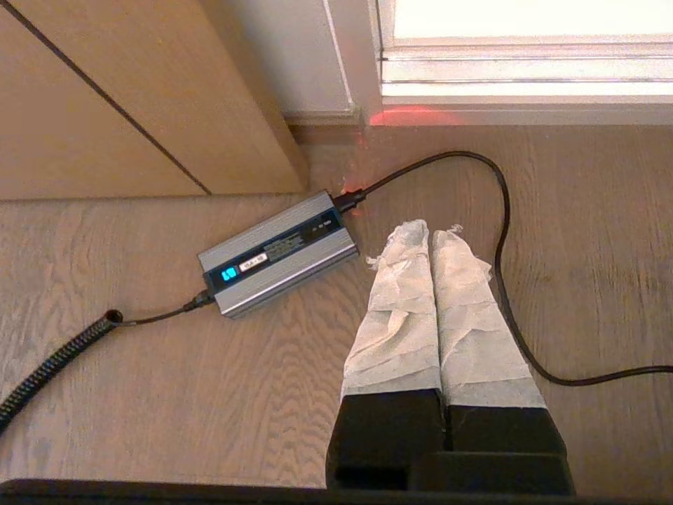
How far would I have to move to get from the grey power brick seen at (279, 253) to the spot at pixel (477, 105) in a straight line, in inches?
roughly 15.5 in

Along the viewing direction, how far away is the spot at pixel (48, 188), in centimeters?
Estimated at 78.5 cm.

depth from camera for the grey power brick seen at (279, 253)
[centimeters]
69.9 cm from the camera.

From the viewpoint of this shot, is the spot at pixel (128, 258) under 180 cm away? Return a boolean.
true

